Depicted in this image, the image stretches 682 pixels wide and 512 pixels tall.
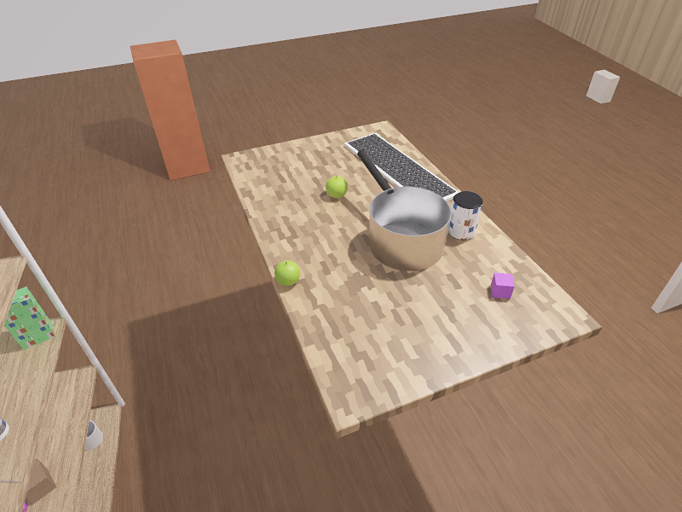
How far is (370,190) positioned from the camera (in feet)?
4.603

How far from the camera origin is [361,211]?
4.362ft

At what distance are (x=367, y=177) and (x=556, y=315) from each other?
2.262 ft

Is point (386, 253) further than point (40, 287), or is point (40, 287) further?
point (40, 287)

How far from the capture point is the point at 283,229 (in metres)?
1.273

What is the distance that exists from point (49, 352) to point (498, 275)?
4.335 ft

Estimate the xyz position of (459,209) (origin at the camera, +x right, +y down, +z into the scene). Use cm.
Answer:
(29.7, -11.7, 117.1)

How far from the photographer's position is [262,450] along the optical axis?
175.7cm

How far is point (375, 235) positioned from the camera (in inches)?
44.70

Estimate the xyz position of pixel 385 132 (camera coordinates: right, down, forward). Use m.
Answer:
(0.160, -0.440, 1.665)

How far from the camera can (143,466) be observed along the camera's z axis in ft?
5.645

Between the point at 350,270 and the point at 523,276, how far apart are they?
0.420 meters

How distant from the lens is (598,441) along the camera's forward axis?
1766 millimetres

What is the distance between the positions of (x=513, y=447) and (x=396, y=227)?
105.9 centimetres

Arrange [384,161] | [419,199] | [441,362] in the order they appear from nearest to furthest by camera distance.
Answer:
[441,362] < [419,199] < [384,161]

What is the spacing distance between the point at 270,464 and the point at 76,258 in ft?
5.380

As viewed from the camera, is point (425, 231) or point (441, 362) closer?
point (441, 362)

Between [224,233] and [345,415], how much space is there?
1.997m

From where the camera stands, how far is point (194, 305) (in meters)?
2.293

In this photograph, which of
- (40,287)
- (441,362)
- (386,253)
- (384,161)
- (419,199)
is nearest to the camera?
(441,362)

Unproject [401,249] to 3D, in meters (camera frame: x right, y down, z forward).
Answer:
(0.143, -0.015, 1.105)

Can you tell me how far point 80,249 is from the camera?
261.2 centimetres

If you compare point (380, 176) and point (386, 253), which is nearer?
point (386, 253)
